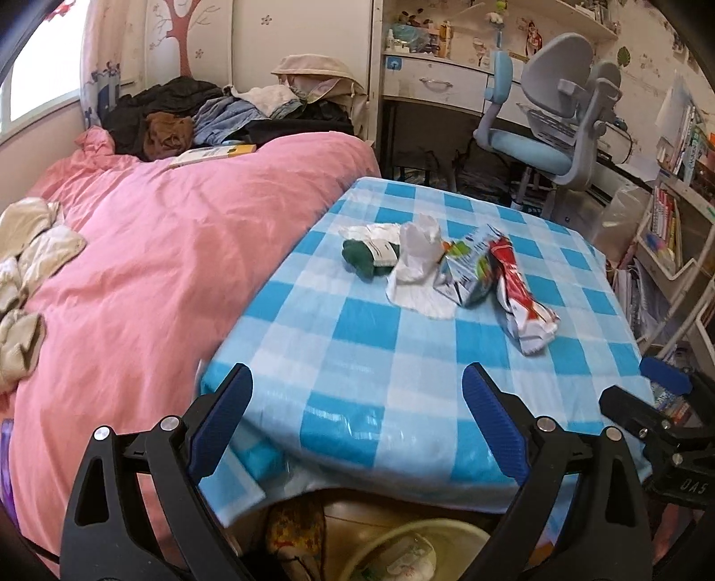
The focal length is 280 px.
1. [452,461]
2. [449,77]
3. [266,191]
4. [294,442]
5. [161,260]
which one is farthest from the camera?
[449,77]

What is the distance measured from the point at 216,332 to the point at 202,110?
93.6 cm

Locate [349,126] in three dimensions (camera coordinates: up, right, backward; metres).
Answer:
(0.518, -0.019, -0.759)

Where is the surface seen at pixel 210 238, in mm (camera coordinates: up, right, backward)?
(58, -163, -276)

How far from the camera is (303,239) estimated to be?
0.35 m

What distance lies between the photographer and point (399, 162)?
1444 mm

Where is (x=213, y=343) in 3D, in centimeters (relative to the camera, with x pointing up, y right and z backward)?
(-4.7, -12.6, -21.9)

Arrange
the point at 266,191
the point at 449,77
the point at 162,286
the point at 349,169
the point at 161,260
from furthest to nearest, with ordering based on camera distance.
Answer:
the point at 449,77
the point at 349,169
the point at 266,191
the point at 161,260
the point at 162,286

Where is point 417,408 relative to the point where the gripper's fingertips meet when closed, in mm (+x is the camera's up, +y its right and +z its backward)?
(-53, 46, -60)

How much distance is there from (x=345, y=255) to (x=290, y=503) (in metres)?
0.46

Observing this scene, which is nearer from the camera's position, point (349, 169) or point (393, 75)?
point (349, 169)

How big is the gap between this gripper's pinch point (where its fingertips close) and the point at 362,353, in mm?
98

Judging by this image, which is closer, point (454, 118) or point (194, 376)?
point (194, 376)

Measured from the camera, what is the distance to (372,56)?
0.75 meters

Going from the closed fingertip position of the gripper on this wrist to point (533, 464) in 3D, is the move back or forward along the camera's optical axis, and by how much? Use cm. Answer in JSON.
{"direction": "back", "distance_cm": 7.9}

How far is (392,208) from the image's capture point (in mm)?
437

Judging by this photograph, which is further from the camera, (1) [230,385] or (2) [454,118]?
(2) [454,118]

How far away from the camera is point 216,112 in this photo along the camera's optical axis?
2.349 ft

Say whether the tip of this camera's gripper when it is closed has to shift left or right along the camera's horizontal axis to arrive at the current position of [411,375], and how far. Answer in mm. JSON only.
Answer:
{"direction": "right", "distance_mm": 46}

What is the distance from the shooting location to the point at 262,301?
0.26m

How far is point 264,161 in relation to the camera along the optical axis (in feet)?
1.49

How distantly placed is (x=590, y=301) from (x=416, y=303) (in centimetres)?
27.8

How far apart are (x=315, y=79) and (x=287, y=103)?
0.19 metres

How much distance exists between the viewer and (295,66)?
0.71 meters

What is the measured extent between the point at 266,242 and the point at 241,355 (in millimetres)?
154

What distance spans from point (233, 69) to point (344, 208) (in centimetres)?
107.8

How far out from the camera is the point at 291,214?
0.37 metres
